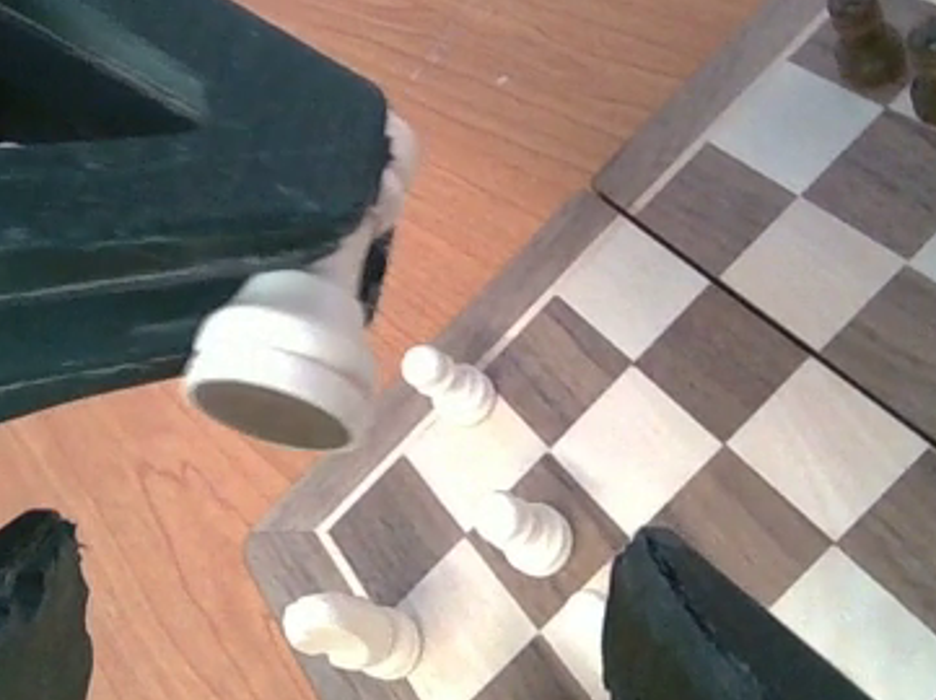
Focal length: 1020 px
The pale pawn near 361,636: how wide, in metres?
0.016 m
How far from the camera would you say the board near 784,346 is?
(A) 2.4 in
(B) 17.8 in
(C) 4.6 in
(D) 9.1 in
D
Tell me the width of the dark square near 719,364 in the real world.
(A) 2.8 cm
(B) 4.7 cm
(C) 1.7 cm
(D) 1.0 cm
A
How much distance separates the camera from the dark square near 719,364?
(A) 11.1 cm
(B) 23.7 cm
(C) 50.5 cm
B
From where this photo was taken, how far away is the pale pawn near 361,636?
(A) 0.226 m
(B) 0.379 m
A
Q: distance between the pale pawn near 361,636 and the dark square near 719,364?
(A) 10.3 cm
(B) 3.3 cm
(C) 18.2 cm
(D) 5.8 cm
A
